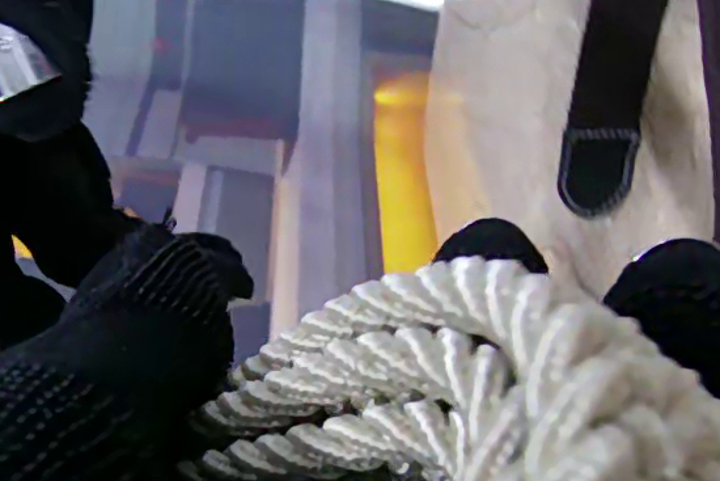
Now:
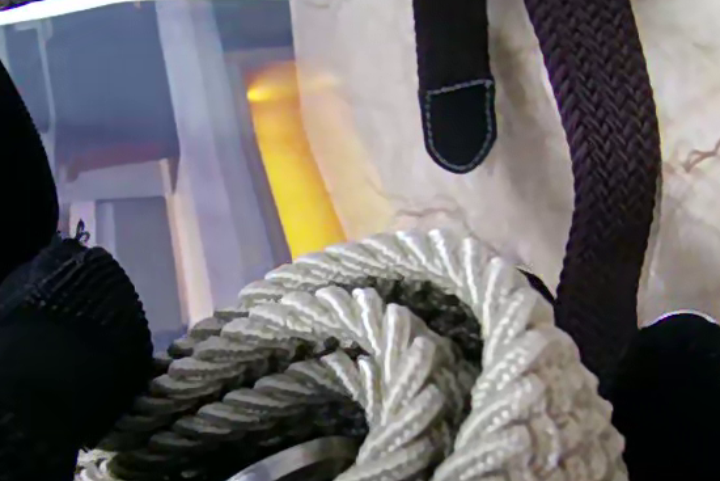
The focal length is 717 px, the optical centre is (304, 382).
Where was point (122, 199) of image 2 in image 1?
[233, 170]
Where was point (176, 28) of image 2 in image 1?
[320, 17]
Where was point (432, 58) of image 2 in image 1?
[583, 102]
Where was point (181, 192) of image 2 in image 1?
[290, 176]
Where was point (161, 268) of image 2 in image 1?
[260, 247]
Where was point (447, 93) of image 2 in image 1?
[592, 140]
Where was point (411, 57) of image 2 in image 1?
[557, 94]
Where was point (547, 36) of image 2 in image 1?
[719, 106]
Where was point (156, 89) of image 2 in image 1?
[288, 72]
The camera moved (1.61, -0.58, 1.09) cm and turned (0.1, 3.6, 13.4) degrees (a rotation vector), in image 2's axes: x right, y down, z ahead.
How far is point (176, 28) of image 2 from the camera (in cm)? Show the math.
Match in image 1: (320, 17)
Lens distortion: small
Corrected for the turn = (320, 17) rotated by (-0.1, -3.6, -13.4) degrees = (190, 29)
Disparity in x = 190 - 176 = 14 px
Pixels from centre = 190 - 304 = -114 px
Depth = (focal length * move right - pixels from centre * move ahead) / disparity = (717 * 1.61 - (-114) * 1.09) / 14 = (1154.37 - (-124.26)) / 14 = 1278.63 / 14 = 91.3 cm
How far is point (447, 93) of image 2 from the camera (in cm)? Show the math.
Match in image 1: (592, 140)
Lens distortion: small
Corrected for the turn = (592, 140) rotated by (-0.1, -3.6, -13.4) degrees = (479, 93)
Disparity in x = 479 - 447 = 32 px
Pixels from centre = 479 - 304 = 175 px
Depth = (focal length * move right - pixels from centre * move ahead) / disparity = (717 * 1.61 - 175 * 1.09) / 32 = (1154.37 - 190.75) / 32 = 963.62 / 32 = 30.1 cm
